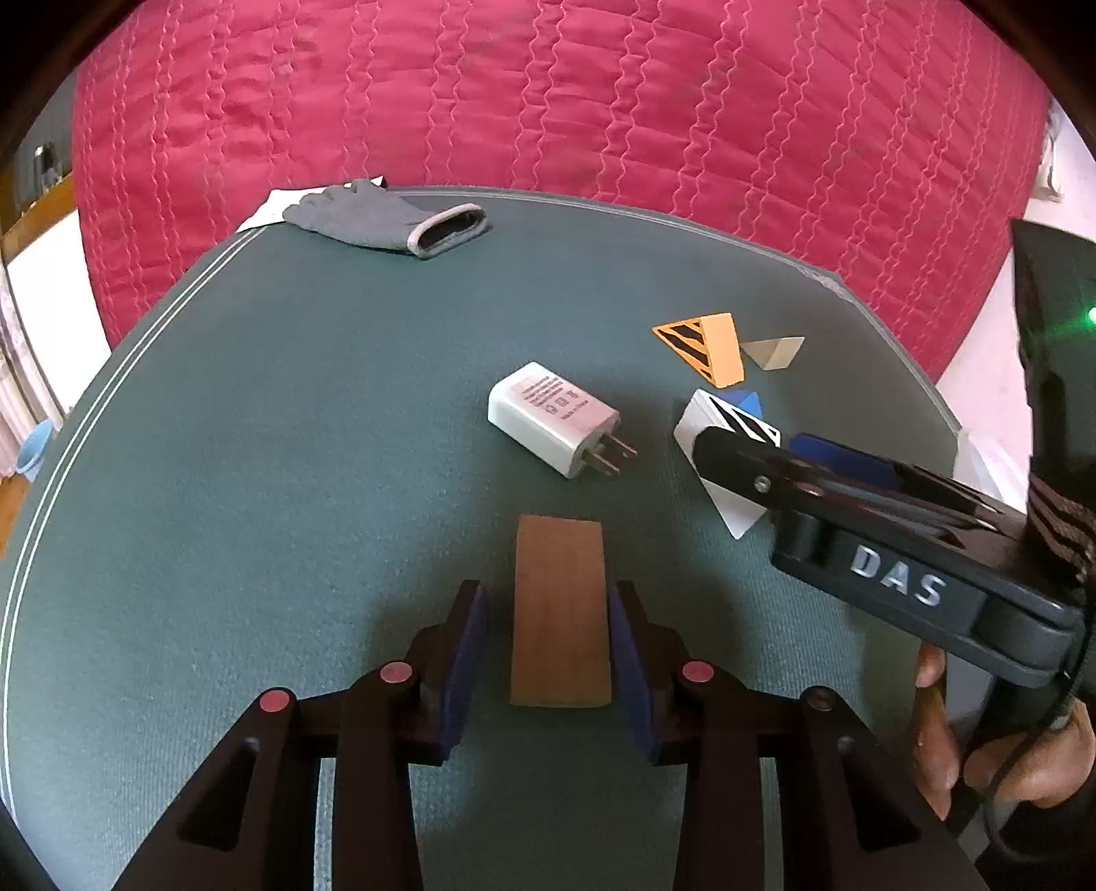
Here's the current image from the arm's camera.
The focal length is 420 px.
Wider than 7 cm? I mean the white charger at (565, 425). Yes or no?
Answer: No
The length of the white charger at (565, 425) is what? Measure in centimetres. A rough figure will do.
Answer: 6 cm
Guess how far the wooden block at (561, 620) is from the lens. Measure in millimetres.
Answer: 116 mm
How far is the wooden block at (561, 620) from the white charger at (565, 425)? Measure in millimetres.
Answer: 69 mm
